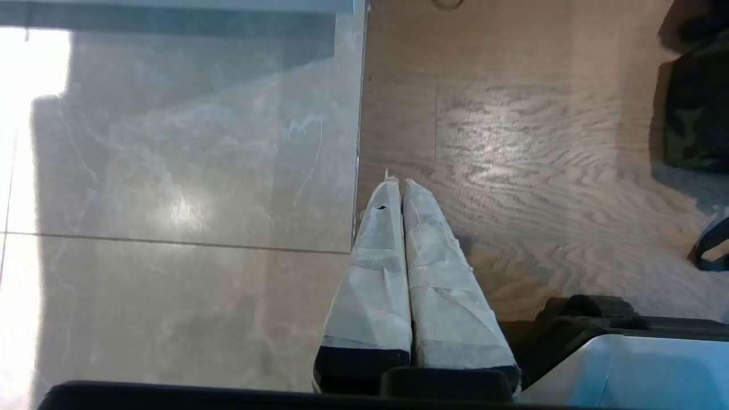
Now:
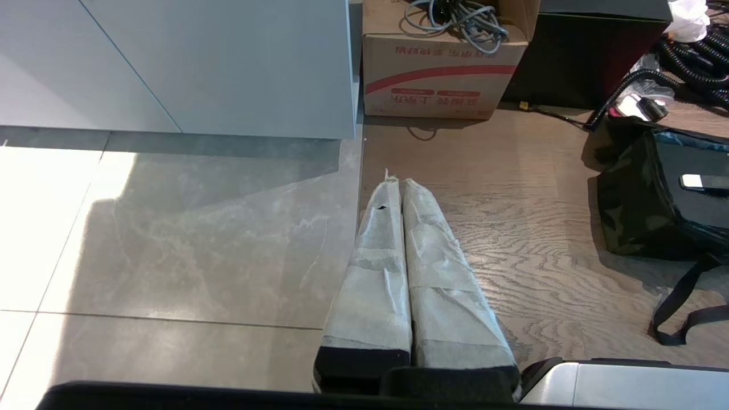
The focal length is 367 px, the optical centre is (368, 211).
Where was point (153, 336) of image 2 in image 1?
[137, 258]
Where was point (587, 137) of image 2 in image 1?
[674, 1]
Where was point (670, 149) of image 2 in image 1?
out of view
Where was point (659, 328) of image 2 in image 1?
[704, 254]
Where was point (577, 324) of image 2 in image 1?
[608, 247]
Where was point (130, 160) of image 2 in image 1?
[66, 42]
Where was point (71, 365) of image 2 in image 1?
[58, 287]
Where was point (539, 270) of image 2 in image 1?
[575, 186]
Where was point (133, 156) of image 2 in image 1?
[68, 35]
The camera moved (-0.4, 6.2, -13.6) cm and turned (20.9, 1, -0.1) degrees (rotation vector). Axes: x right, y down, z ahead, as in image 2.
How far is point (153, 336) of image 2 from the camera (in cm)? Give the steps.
Match in image 1: (137, 258)
Lens distortion: small
With the camera's turn undone = (137, 258) rotated by (-20.9, -1, 0.1) degrees = (98, 409)
Shift in y = 409 - 336 = 73 px
Pixels from centre = 409 - 211 = 198 px
Depth = (focal length * move down - pixels from centre * move ahead) / shift = (367 * 6.2 - 198 * (-13.6)) / 73 = (2275.4 - (-2692.8)) / 73 = 4968.2 / 73 = 68.1 cm
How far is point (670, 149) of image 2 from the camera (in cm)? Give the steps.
Match in image 1: out of view, so can't triangulate
Depth ≈ 66.3 cm
